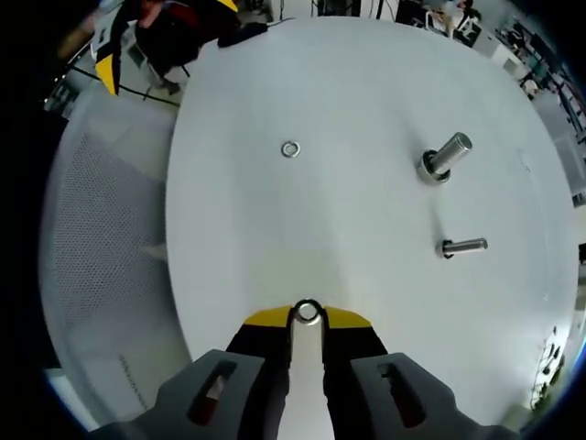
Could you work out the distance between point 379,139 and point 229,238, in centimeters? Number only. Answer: 17.7
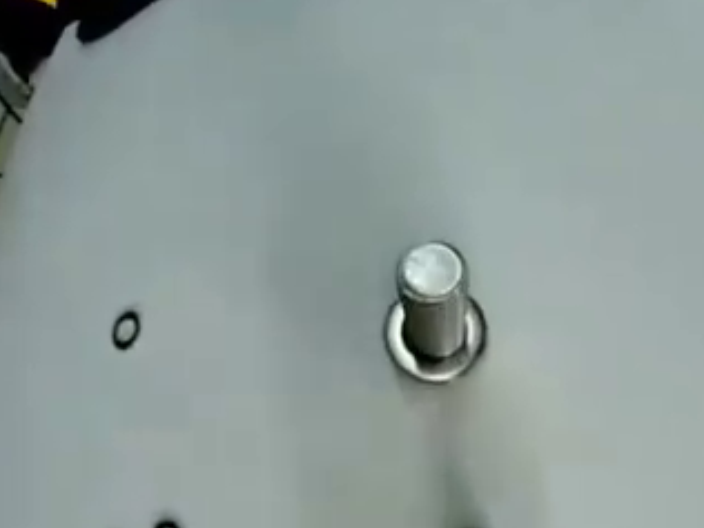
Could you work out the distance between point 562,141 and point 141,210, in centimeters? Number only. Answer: 21.6
